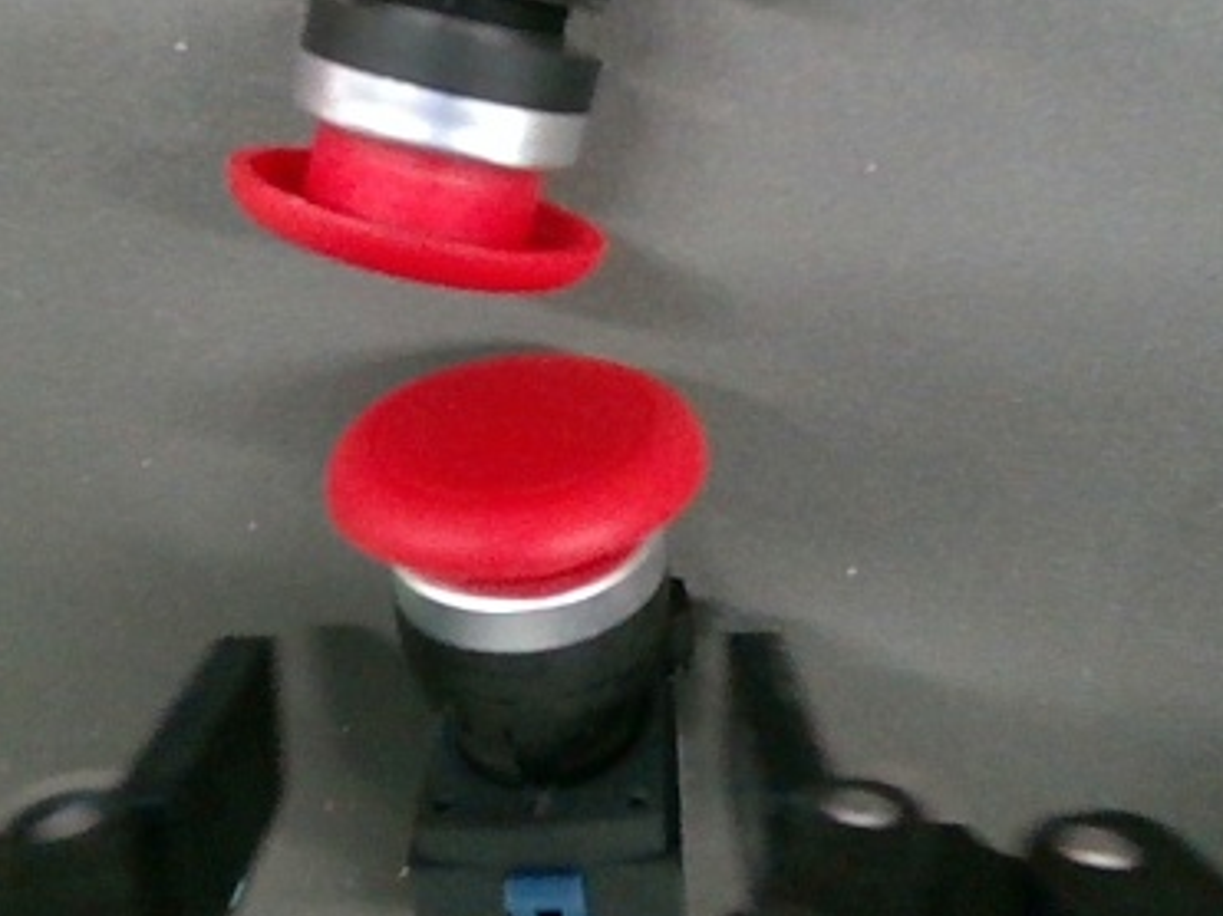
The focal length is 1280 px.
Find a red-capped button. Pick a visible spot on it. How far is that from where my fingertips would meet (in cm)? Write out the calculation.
Where the fingertips would meet: at (503, 754), depth: about 16.4 cm
Red-capped button: at (512, 472), depth: about 12.5 cm
Ahead = object depth - fingertip depth = 12.5 - 16.4 = -3.9 cm
Right of the fingertips: about 0.3 cm
Down from the fingertips: about -4.2 cm
Total distance = sqrt(ahead^2 + right^2 + down^2) = sqrt((-3.9)^2 + 0.3^2 + (-4.2)^2) = 5.7 cm
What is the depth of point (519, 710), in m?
0.130
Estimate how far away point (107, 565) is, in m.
0.167
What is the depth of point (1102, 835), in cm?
10.6
